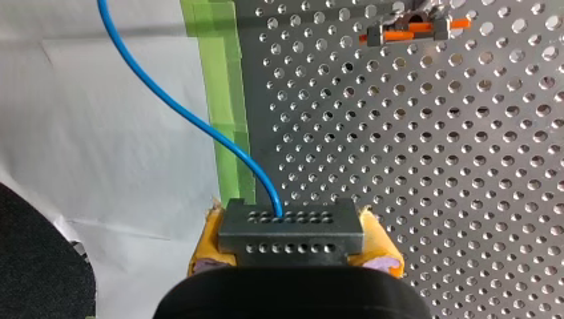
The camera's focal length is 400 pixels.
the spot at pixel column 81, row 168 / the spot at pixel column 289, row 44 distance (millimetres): 330
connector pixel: column 293, row 218
